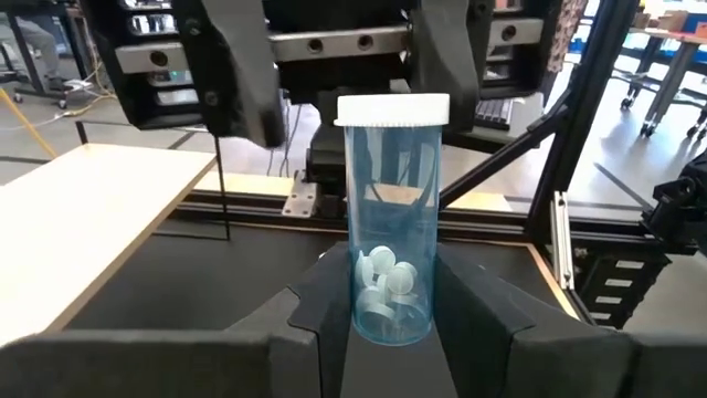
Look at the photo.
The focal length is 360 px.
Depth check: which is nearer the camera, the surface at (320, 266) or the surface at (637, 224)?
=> surface at (320, 266)
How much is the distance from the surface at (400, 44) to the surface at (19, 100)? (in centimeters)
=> 545.0
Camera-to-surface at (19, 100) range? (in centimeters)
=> 393.7
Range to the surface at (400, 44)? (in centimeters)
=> 14.6
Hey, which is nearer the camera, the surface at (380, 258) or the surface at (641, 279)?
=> surface at (380, 258)
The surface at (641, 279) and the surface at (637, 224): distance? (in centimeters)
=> 10.1
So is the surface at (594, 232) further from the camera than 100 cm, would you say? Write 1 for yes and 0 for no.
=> 0
